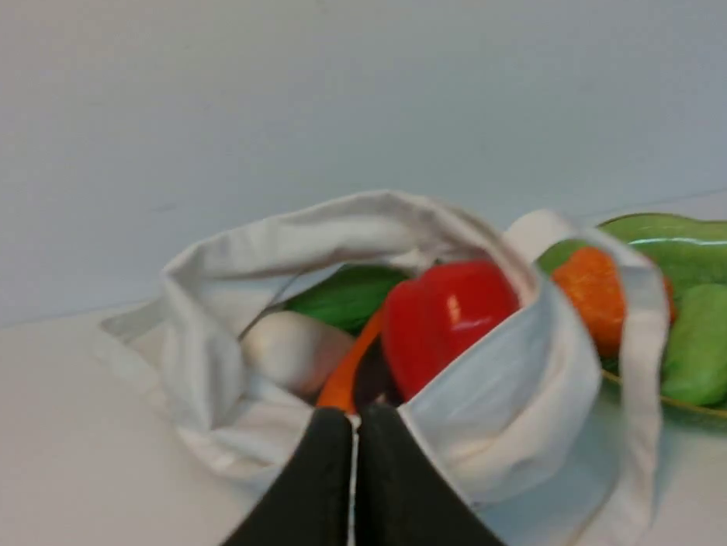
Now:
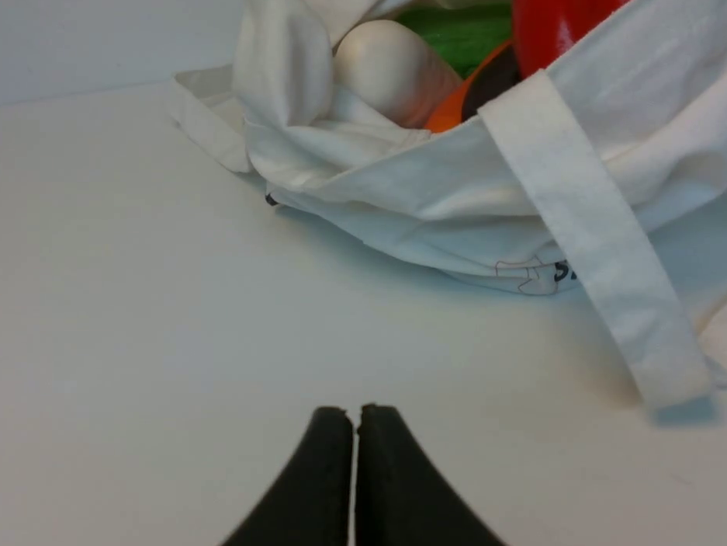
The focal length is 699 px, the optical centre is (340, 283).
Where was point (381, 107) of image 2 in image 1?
[287, 384]
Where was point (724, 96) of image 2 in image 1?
[541, 413]
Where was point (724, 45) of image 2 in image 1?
[538, 371]
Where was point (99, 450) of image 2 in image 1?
out of view
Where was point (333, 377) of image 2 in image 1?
out of view
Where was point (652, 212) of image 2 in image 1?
[501, 495]
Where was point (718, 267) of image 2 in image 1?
[569, 499]
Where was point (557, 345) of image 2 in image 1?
out of view
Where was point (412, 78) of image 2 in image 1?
[310, 357]
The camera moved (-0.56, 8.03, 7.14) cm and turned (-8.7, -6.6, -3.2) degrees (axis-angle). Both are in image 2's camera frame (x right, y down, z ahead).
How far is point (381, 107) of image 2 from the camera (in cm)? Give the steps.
Match in image 1: (287, 384)
Lens distortion: small
Without the rotation = (287, 384) rotated by (8.7, 6.6, 3.2) degrees = (365, 276)
Disparity in y = 276 - 107 = 169 px
Pixels from centre = 276 - 283 = -7 px
Depth = (focal length * move down - pixels from centre * move ahead) / disparity = (699 * 8.03 - (-7) * 7.14) / 169 = (5612.97 - (-49.98)) / 169 = 5662.95 / 169 = 33.5 cm
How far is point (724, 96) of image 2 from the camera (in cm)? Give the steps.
Match in image 1: (541, 413)
Lens distortion: small
Without the rotation = (541, 413) rotated by (8.7, 6.6, 3.2) degrees = (622, 322)
Disparity in y = 322 - 96 = 226 px
Pixels from centre = 322 - 283 = 39 px
Depth = (focal length * move down - pixels from centre * move ahead) / disparity = (699 * 8.03 - 39 * 7.14) / 226 = (5612.97 - 278.46) / 226 = 5334.51 / 226 = 23.6 cm
